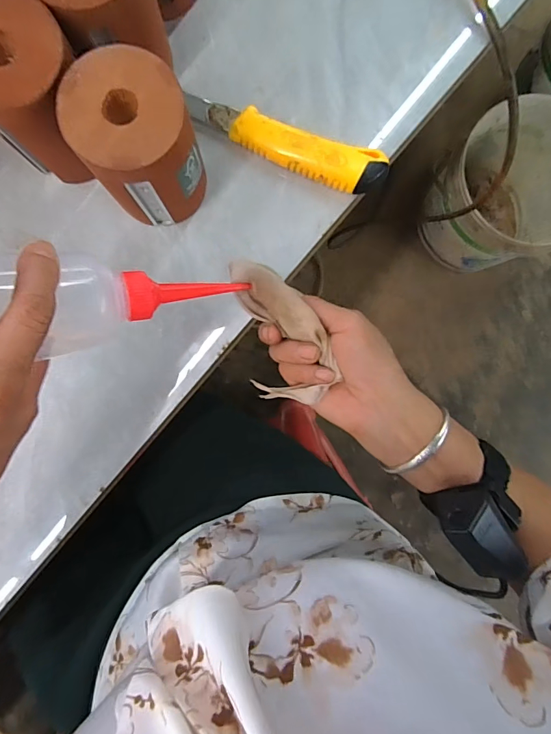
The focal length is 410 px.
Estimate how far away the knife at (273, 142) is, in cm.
34.9
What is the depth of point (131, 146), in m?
0.27
